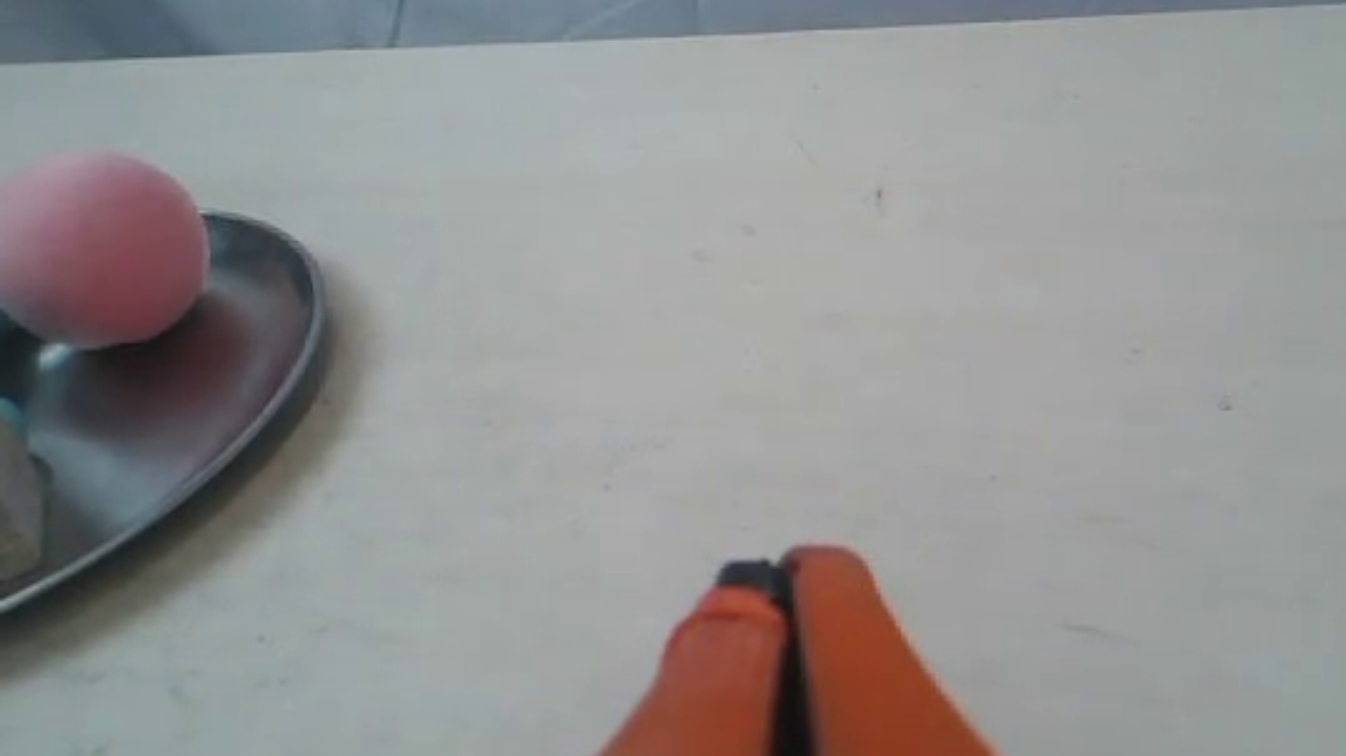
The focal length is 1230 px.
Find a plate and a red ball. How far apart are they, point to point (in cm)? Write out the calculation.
Plate: at (136, 424), depth ≈ 44.1 cm
Red ball: at (103, 236), depth ≈ 44.9 cm
Offset in the image plane ≈ 6.9 cm
Depth offset = 44.9 - 44.1 = 0.8 cm
Straight-line distance = √(offset in the image plane² + depth offset²) = √(6.9² + 0.8²) = 6.9 cm
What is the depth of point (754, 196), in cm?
52.3
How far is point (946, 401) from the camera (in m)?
0.401
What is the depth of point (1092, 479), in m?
0.366
